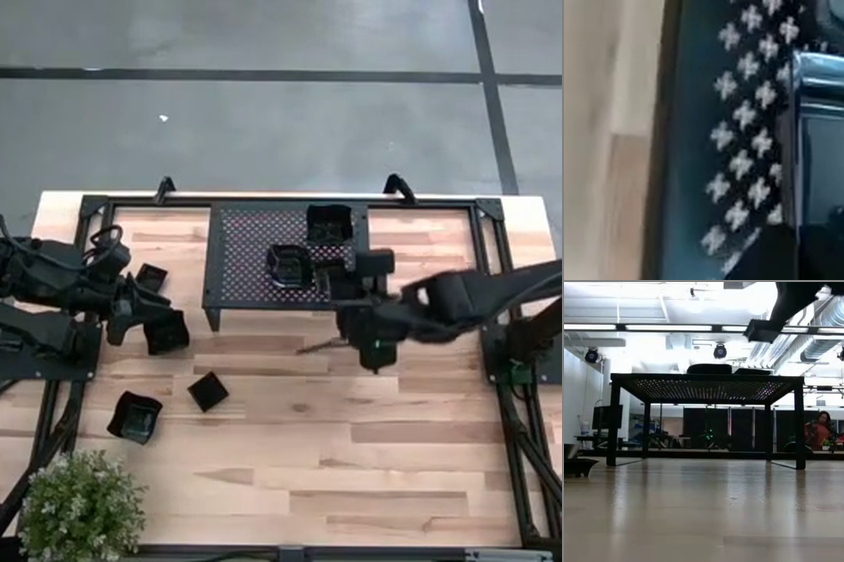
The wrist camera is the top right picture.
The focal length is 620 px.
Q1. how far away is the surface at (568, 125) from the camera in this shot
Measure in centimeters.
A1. about 32.5 centimeters

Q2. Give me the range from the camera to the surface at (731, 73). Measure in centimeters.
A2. about 19.5 centimeters

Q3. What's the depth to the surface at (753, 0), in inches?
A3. about 7.9 inches

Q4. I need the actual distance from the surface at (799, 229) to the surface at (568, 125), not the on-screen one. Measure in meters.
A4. about 0.239 meters

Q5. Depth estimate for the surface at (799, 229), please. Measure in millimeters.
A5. about 103 millimeters

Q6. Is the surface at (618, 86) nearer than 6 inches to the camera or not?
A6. no

